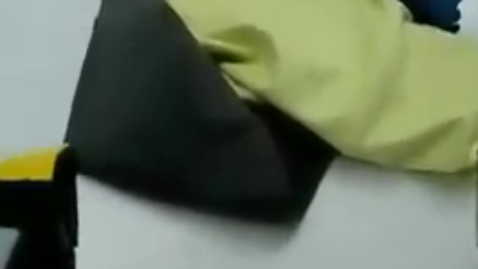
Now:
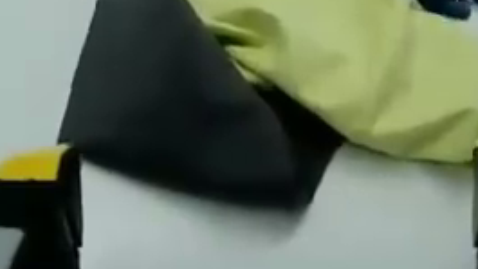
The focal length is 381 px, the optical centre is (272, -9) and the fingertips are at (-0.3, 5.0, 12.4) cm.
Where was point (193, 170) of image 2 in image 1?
[189, 185]
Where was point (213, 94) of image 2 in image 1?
[207, 112]
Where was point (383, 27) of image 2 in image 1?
[376, 41]
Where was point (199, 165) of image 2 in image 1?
[194, 180]
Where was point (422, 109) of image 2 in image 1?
[416, 120]
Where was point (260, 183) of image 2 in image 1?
[255, 197]
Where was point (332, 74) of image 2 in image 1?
[325, 89]
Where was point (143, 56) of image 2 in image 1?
[138, 76]
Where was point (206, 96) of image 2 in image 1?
[200, 114]
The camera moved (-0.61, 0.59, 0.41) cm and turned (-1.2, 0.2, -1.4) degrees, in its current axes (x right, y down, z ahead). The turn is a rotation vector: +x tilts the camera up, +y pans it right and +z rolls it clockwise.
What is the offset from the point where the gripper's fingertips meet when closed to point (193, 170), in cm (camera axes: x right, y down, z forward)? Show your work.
Match in image 1: (189, 185)
Lens distortion: too large to triangulate
Estimated depth ≈ 16.0 cm
Right of the camera ≈ -3.7 cm
Down from the camera ≈ 8.3 cm
From the fingertips = (right, down, depth) − fingertips = (-3.7, 8.3, 16.0) − (-0.3, 5.0, 12.4) = (-3.4, 3.3, 3.6) cm
Would closing now pinch that exact spot? no
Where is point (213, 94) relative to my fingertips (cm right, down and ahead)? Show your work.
Match in image 1: (207, 112)
Lens distortion: too large to triangulate
Estimated depth ≈ 18.2 cm
Right of the camera ≈ -2.9 cm
Down from the camera ≈ 5.1 cm
From the fingertips = (right, down, depth) − fingertips = (-2.9, 5.1, 18.2) − (-0.3, 5.0, 12.4) = (-2.6, 0.1, 5.8) cm
Would closing now pinch that exact spot? no
